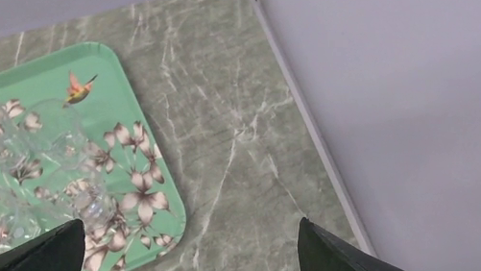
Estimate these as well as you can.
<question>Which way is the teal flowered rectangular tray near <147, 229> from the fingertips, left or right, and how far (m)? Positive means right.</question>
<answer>-0.058</answer>
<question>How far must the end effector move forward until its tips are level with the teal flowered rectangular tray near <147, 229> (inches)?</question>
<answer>6.0</answer>
